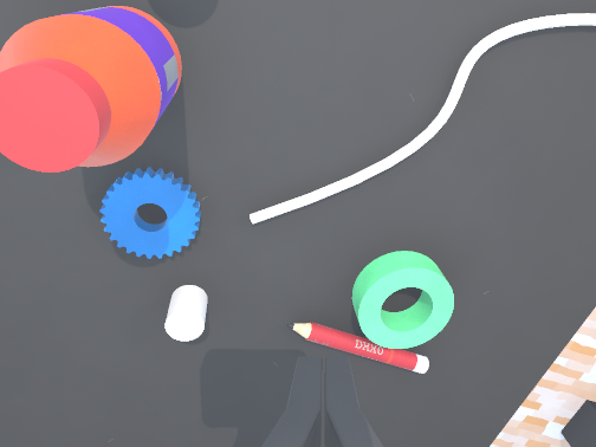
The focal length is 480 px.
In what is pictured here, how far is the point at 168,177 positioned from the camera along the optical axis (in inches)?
9.65

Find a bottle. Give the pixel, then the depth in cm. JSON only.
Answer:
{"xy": [81, 88], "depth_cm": 13.2}

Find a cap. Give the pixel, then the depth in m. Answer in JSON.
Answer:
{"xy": [187, 313], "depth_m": 0.264}

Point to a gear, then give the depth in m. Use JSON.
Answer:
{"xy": [141, 231], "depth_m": 0.257}

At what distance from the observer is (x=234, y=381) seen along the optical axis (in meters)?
0.321

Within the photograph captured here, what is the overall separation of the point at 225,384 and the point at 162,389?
0.039m

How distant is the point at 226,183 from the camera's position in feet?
0.849

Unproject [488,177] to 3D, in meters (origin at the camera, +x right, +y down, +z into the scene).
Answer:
(0.110, -0.026, 0.272)

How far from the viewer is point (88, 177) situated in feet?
0.822

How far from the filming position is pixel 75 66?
5.50 inches

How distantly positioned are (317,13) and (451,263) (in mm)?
167

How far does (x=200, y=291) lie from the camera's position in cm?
28.3

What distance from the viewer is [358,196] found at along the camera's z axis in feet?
0.884

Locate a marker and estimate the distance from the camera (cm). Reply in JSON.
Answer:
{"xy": [361, 347], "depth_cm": 30.5}

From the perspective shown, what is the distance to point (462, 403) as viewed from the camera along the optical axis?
0.353 meters

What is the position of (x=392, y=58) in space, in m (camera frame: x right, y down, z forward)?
(0.047, -0.083, 0.236)
